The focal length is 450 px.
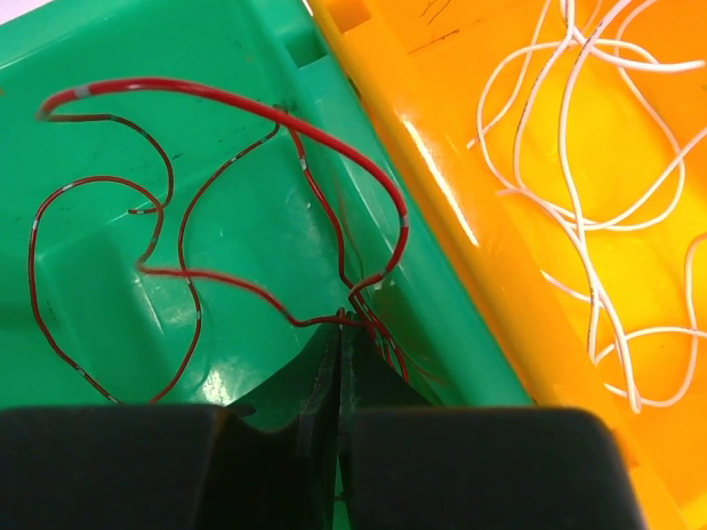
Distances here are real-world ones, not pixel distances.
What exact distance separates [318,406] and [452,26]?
5.63 inches

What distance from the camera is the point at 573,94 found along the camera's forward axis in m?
0.159

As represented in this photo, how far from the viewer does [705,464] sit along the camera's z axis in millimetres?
113

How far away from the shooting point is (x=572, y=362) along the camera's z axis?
0.076 metres

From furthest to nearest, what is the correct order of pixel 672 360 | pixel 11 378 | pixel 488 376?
1. pixel 672 360
2. pixel 11 378
3. pixel 488 376

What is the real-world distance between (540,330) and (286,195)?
10.9 centimetres

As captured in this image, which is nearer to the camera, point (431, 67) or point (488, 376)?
point (488, 376)

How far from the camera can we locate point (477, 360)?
8.0 centimetres

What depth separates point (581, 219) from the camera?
148 millimetres

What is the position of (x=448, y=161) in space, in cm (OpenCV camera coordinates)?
(1.7, -1.8, 8.0)

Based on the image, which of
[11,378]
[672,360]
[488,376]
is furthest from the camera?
[672,360]

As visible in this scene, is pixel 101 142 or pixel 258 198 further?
pixel 258 198

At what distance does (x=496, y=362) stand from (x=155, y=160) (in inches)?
4.98

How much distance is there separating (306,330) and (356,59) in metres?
0.096

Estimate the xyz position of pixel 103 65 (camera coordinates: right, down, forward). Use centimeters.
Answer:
(-6.1, -4.9, 11.0)

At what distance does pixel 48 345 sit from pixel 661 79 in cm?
21.4

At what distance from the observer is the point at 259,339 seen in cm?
15.7

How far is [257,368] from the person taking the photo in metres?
0.155

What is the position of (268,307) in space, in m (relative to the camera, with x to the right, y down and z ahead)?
(-0.029, 0.015, 0.158)

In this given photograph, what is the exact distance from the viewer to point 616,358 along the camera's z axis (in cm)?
14.6

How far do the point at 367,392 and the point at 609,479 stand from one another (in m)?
0.055

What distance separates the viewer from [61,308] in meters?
0.155

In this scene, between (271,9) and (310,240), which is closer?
(271,9)
